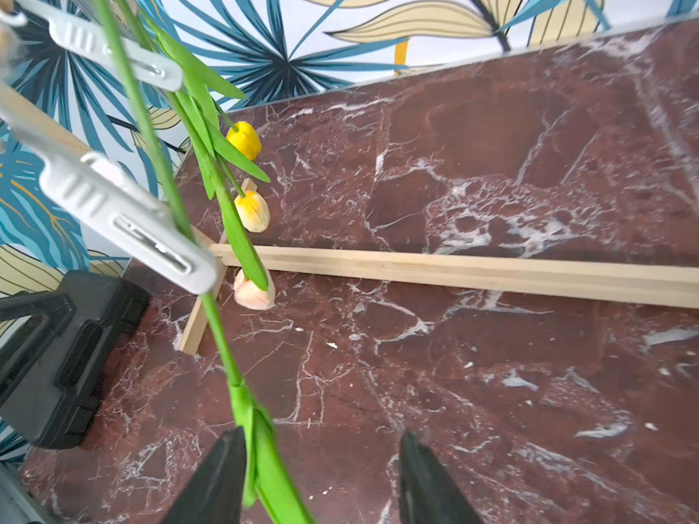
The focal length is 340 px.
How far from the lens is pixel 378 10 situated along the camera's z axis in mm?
506

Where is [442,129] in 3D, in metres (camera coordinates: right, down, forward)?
(0.123, -0.168, 0.473)

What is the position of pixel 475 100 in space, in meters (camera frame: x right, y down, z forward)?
(0.166, -0.202, 0.472)

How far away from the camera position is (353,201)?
47.7 centimetres

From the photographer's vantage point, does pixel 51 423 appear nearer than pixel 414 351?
No

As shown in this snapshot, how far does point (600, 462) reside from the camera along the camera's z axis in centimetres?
27.7

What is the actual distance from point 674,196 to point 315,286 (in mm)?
361

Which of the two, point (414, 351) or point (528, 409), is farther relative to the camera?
point (414, 351)

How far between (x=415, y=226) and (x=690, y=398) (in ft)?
0.84

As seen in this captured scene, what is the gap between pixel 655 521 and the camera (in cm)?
25.6

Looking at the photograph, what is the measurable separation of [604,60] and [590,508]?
43.3 centimetres

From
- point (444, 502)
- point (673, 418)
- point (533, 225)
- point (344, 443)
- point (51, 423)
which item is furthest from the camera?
point (51, 423)

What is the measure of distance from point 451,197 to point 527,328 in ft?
0.53

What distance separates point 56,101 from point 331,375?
0.66 meters

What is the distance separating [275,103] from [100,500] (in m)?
0.66

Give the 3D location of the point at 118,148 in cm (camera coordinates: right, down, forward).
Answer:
(-48.2, -22.1, 66.2)

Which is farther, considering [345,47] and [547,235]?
[345,47]

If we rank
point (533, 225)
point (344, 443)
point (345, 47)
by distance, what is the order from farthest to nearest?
point (345, 47) → point (533, 225) → point (344, 443)

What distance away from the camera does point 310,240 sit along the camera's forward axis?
47.5 centimetres

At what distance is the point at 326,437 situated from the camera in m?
0.35

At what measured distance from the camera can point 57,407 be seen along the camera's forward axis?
17.30 inches

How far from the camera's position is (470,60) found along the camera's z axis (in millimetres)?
523

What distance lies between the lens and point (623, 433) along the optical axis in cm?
27.9
